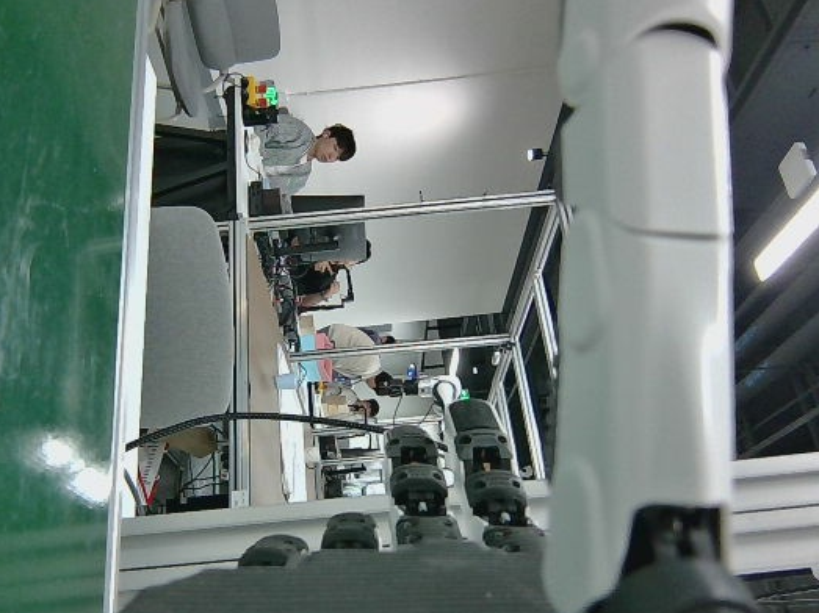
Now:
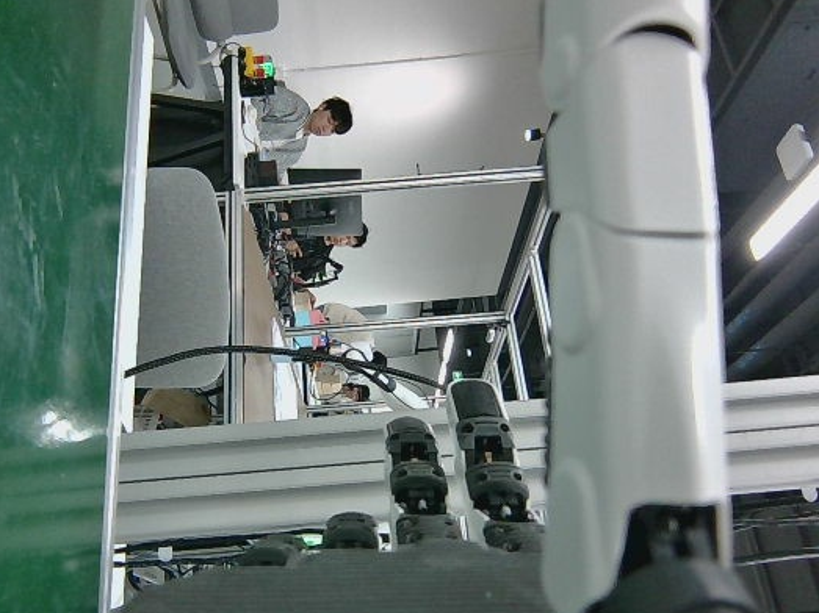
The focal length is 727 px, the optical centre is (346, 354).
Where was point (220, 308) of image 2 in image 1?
[224, 346]
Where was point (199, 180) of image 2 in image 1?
[202, 218]
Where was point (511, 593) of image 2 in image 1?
on the gripper
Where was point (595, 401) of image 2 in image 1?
on the gripper
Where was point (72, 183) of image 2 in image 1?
[70, 306]
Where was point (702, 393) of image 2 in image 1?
on the gripper
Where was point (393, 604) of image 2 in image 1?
on the gripper
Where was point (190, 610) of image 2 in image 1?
on the gripper
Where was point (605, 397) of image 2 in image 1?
on the gripper
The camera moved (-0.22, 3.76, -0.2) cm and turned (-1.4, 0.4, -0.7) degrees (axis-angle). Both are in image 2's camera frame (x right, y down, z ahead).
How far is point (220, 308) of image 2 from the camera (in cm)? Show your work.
Same point in image 1: (224, 346)
Lens distortion: small
With the camera's turn undone = (224, 346) rotated by (1.4, -0.4, 0.7) degrees = (219, 327)
Parallax in y = 327 − 308 = 19 px
Pixels from centre = 327 − 354 = -27 px
Depth = (focal length × move down − pixels from centre × move ahead) ÷ parallax = (727 × 3.76 − (-27) × (-0.2)) ÷ 19 = (2733.52 − 5.4) ÷ 19 = 2728.12 ÷ 19 = 143.6 cm
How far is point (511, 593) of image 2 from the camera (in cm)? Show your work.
Same point in image 1: it moves with the camera, so can't triangulate
Estimated depth ≈ 8.3 cm
